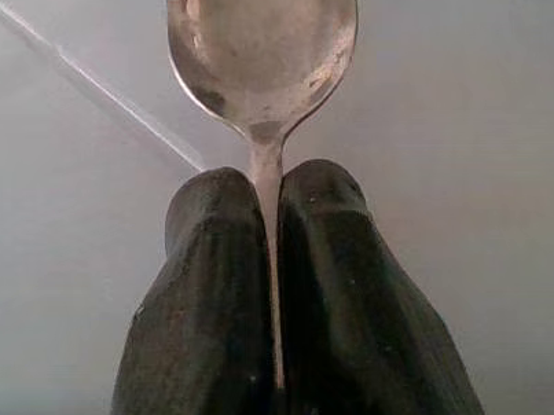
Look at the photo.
**Question:** In terms of distance from the camera, does the metal spoon located at (x=263, y=0) exceed the surface at (x=237, y=289)? Reply YES or NO.
**Answer:** YES

**Question:** The surface at (x=190, y=270) is how far from the camera, in meters?
**Answer:** 0.07 m

**Question:** What's the z-distance of the surface at (x=421, y=304) from the camera, in meters?
**Answer:** 0.07 m

**Question:** Need depth of the surface at (x=183, y=18) from the camera. Answer in meters.
**Answer:** 0.12 m

**Question:** What's the straight distance from the metal spoon located at (x=263, y=0) over to the surface at (x=237, y=289), in meters?
**Answer:** 0.08 m

**Question:** the surface at (x=309, y=39) or the surface at (x=10, y=33) nearer to camera
**Answer:** the surface at (x=309, y=39)

**Question:** Estimate how far the surface at (x=10, y=33) lies from the surface at (x=309, y=39) in the physical scene. Answer in meters.
**Answer:** 0.16 m

